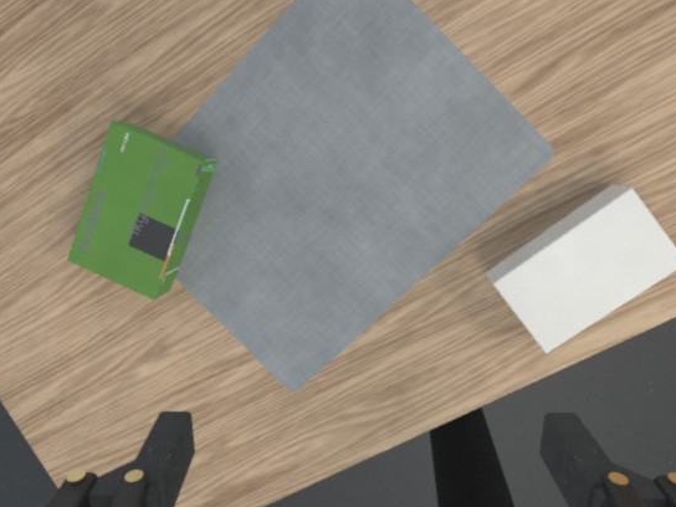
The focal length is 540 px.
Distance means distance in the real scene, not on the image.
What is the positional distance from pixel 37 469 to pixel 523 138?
1.285 meters

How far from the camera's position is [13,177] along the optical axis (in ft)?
1.421

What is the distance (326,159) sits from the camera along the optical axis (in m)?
0.403

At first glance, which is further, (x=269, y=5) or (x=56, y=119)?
(x=56, y=119)

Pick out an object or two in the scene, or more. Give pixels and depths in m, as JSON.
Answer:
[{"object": "box", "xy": [141, 209], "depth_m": 0.392}]

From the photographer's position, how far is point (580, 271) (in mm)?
363

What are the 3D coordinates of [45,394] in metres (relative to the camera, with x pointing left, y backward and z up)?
(0.255, -0.465, -0.123)

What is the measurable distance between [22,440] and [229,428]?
1.005m

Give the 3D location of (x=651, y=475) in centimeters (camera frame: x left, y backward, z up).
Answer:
(-60.2, -105.2, -42.6)

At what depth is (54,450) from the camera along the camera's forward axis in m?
0.474

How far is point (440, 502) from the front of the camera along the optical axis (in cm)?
65.3

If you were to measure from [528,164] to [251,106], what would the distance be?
206 mm

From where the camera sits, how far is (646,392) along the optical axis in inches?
40.36

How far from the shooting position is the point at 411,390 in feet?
1.402

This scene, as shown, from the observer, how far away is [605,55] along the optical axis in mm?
371

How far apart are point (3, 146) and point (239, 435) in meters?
0.305
